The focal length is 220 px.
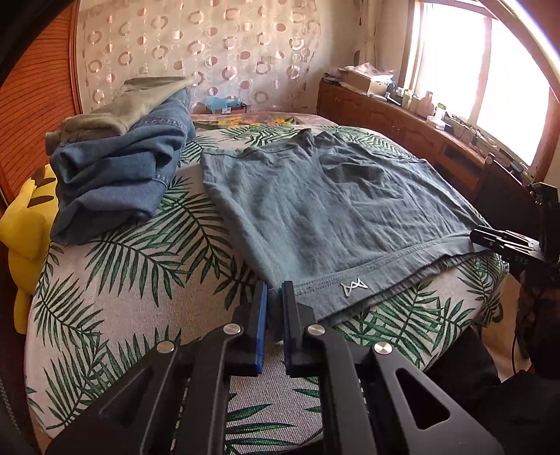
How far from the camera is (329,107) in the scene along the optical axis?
186.7 centimetres

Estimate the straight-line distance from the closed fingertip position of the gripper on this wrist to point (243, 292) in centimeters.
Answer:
3.5

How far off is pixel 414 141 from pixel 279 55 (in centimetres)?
142.3

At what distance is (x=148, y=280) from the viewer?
6.01 inches

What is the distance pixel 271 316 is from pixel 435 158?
148.0cm

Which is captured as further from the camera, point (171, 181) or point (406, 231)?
point (171, 181)

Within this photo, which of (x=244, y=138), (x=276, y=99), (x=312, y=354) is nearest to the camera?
(x=312, y=354)

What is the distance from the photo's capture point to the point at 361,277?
0.17m

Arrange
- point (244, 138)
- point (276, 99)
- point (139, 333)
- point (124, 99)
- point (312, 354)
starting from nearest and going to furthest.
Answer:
1. point (312, 354)
2. point (139, 333)
3. point (124, 99)
4. point (244, 138)
5. point (276, 99)

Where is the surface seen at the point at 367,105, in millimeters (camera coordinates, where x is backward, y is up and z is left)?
(-1428, 1058, -755)

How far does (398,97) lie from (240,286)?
2.06m

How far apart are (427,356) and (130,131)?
0.35 metres

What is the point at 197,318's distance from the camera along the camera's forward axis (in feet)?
0.45

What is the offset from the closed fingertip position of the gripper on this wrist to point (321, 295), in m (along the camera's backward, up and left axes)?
(-0.019, -0.008, -0.034)

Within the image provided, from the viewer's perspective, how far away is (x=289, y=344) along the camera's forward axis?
0.07 meters

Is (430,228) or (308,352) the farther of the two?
(430,228)

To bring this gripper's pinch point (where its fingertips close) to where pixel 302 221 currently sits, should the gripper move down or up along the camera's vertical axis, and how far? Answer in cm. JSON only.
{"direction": "up", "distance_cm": 4.8}

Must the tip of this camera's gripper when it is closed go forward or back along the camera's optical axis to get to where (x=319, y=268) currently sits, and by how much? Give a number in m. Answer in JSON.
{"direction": "forward", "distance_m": 0.039}

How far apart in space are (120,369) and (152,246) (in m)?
0.11

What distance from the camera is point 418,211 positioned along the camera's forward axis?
0.24 m

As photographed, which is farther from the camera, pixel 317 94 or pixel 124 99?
pixel 317 94

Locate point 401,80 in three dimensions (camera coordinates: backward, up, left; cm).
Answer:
(-134.2, 140.6, -114.9)

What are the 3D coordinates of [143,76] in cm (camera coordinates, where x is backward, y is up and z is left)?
(-123.5, 137.8, 114.0)

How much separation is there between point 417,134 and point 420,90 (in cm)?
73.8

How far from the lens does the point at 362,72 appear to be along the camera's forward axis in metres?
1.40

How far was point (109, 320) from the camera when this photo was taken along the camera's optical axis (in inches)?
4.81

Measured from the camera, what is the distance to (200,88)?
1.55m
